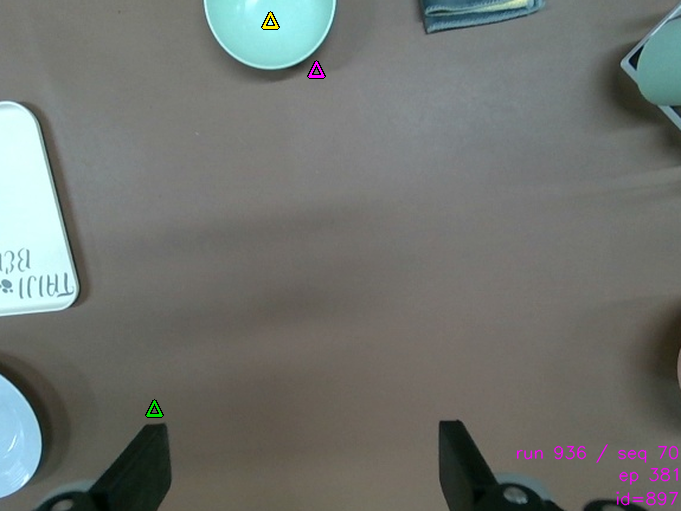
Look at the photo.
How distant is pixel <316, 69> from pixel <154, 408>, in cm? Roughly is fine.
about 50 cm
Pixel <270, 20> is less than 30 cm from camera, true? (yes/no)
no
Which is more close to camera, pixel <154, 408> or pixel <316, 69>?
pixel <316, 69>
